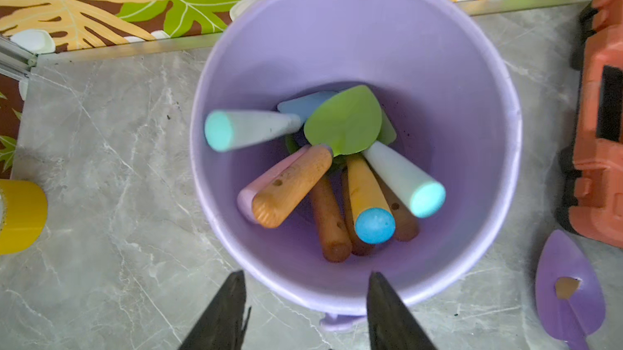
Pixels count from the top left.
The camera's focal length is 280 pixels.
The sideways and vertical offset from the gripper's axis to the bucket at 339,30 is 0.030 m right and 0.055 m up.
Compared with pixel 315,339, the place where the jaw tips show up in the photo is higher.
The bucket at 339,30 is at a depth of 0.232 m.
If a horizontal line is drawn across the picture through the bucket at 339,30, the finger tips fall below it.
